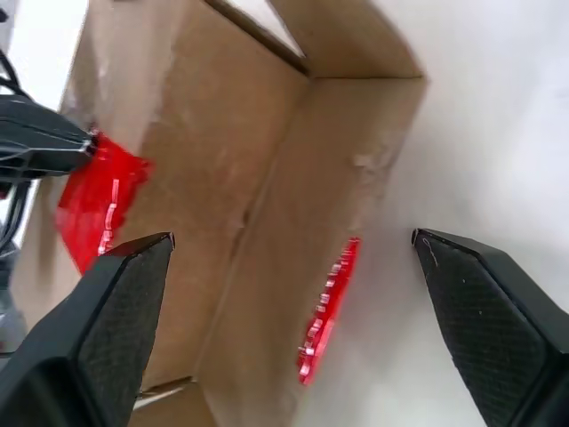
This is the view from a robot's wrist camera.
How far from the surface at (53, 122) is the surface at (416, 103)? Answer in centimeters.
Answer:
Roughly 12.6 cm in a straight line.
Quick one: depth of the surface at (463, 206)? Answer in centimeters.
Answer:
That's 9.6 cm.
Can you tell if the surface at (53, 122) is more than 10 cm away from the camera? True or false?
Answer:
true
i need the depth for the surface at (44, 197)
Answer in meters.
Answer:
Somewhere near 0.159 m.
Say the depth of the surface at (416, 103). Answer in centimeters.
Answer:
Its depth is about 10.1 cm.
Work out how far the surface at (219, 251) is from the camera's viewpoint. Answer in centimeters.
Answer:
I'd estimate 13.3 cm.
